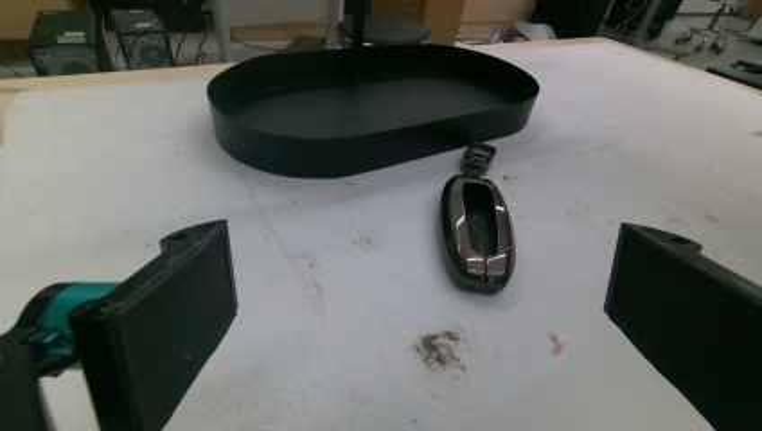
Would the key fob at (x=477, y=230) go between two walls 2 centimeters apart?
No

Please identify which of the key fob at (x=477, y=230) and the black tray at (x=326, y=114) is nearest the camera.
Closer: the key fob

